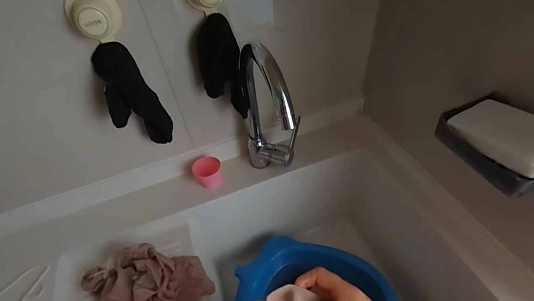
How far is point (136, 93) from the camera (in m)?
0.459
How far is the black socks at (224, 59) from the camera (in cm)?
49.2
